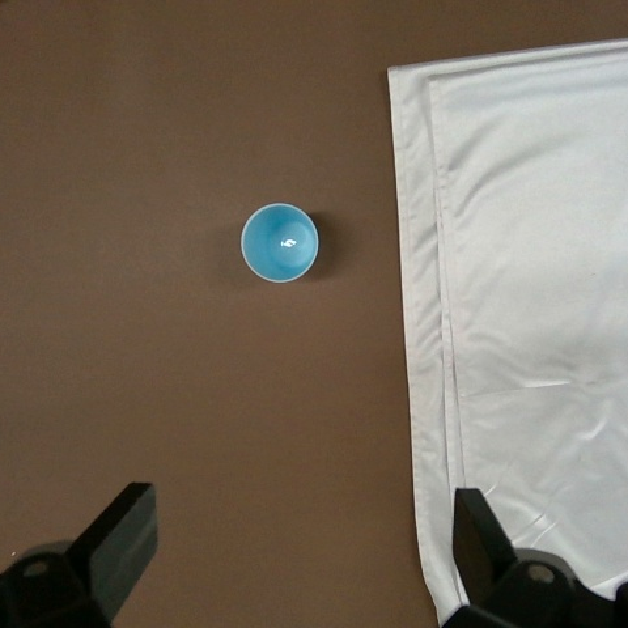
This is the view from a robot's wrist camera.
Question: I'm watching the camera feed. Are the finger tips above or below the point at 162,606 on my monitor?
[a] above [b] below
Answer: a

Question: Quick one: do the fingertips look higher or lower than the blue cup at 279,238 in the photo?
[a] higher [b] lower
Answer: b

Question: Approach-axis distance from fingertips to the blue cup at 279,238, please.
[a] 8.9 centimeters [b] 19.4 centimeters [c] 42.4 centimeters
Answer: c

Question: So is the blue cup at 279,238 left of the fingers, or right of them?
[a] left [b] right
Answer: a

